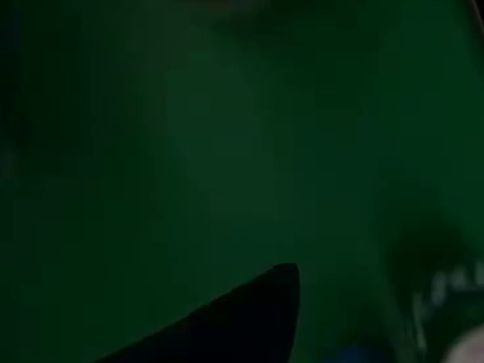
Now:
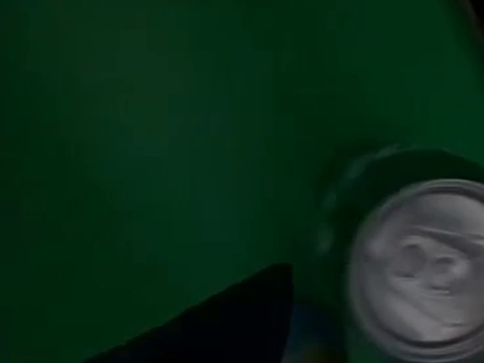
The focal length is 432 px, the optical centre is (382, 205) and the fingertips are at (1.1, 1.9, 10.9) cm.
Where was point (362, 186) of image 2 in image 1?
[448, 315]
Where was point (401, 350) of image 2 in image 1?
out of view
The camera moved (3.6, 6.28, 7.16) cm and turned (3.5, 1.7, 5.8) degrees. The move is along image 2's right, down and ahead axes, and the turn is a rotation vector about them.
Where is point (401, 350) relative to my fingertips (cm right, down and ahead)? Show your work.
Match in image 1: out of view, so can't triangulate
Depth by eye ≈ 12.2 cm
Right of the camera = (x - centre x) × depth / focal length = (401 - 382) × 12.2 / 432 = 0.5 cm
Down from the camera = (y - centre y) × depth / focal length = (350 - 205) × 12.2 / 432 = 4.1 cm
Offset = (right, down, depth) - fingertips = (0.5, 4.1, 12.2) - (1.1, 1.9, 10.9) = (-0.6, 2.2, 1.3) cm
Would closing now pinch that exact spot? no
